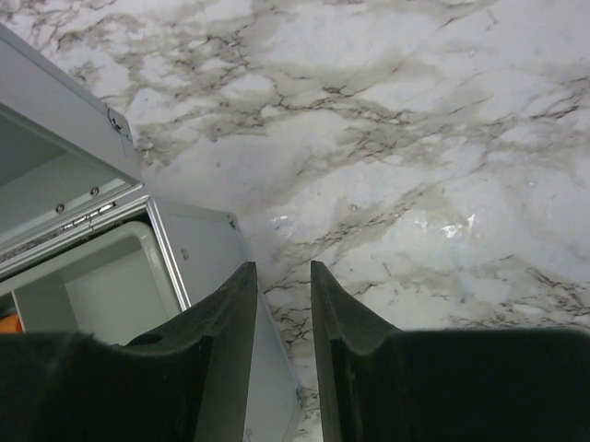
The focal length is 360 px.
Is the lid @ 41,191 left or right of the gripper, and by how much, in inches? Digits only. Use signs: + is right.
-4.9
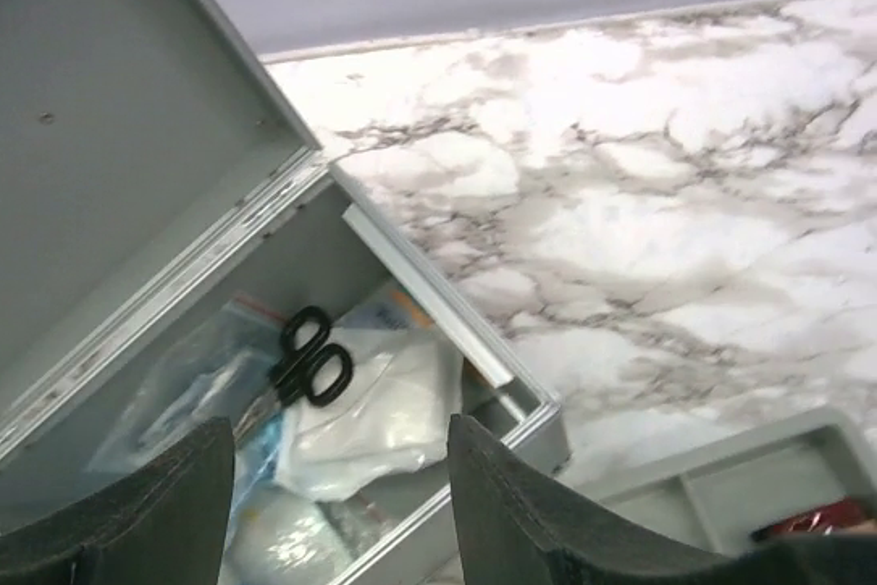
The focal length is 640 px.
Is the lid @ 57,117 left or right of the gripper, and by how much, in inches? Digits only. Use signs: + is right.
-4.8
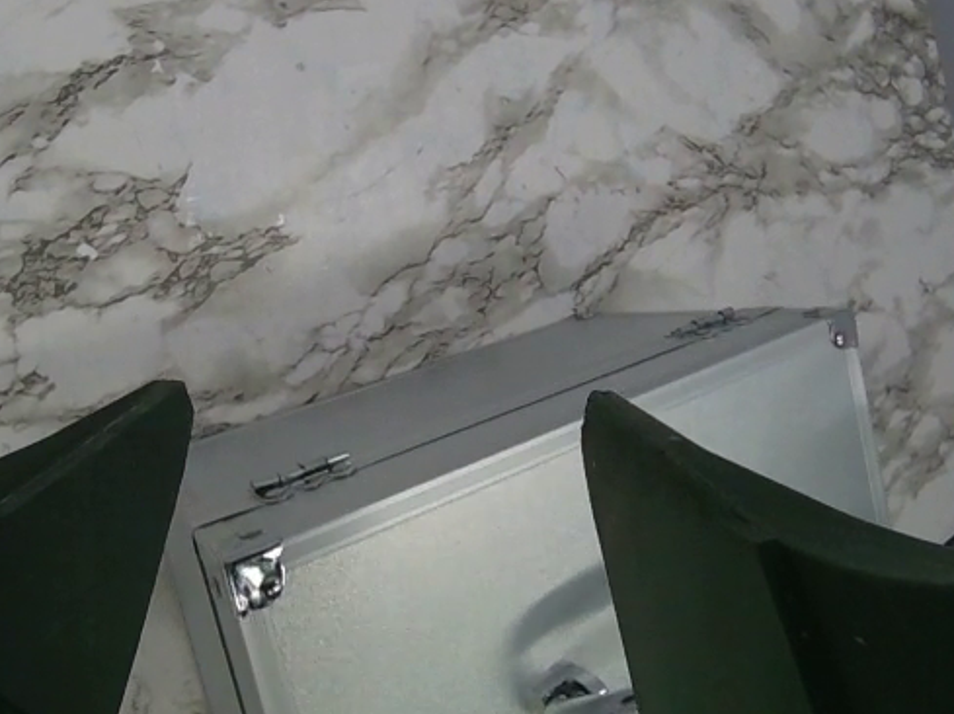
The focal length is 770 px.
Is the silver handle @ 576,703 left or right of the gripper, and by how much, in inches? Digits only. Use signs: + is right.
2.1
